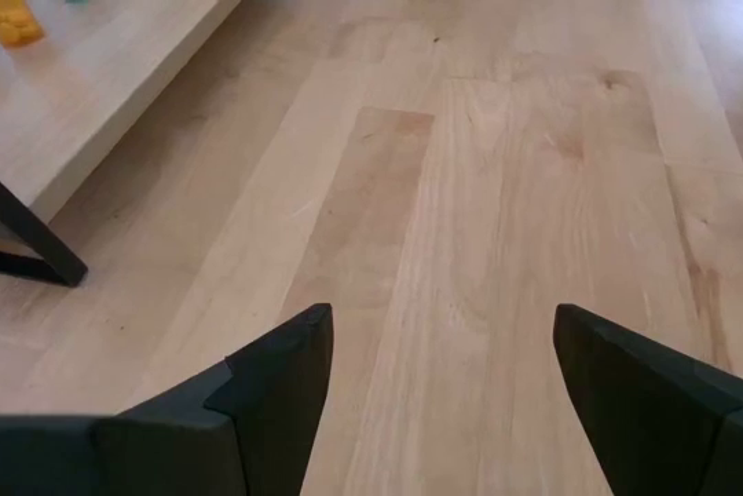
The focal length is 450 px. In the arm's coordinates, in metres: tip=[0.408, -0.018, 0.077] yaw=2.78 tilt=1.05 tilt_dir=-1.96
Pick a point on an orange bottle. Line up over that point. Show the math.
Orange bottle: pixel (15, 36)
Where the gripper would land: (419, 436)
Gap right in the picture ≈ -0.223 m
Gap up in the picture ≈ 0.195 m
Picture right, in the arm's axes = (cos(yaw), sin(yaw)) = (cos(2.78), sin(2.78)) = (-0.935, 0.354)
Picture up, in the arm's axes = (-sin(yaw), cos(yaw)) = (-0.354, -0.935)
Move = gap right × picture right + gap up × picture up = -0.223 × (-0.935, 0.354) + 0.195 × (-0.354, -0.935) = (0.139, -0.261) m
New position = tip + move = (0.408, -0.018) + (0.139, -0.261) = (0.547, -0.279) m
Length of the move = √(0.139² + (-0.261)²) = 0.296 m
Lined up already (within 0.02 m)? 0.296 ≥ 0.02, so no
